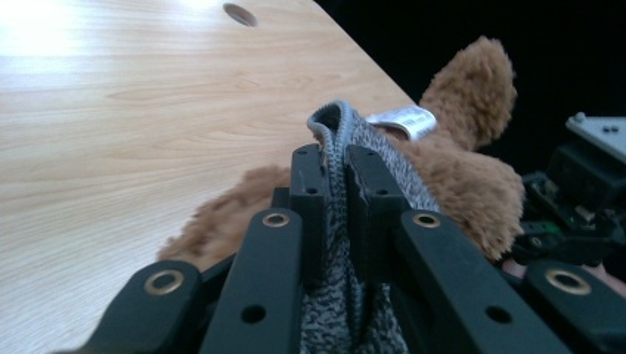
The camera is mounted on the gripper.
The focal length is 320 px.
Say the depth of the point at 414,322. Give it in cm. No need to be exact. The depth is 7 cm.
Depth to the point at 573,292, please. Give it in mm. It's roughly 56 mm from the lens.
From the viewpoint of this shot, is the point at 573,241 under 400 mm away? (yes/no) Yes.
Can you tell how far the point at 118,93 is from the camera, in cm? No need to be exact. 25 cm from the camera.
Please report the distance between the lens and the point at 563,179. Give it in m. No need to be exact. Roughly 0.22 m.
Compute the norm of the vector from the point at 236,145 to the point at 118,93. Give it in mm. Roughly 99 mm in a straight line.
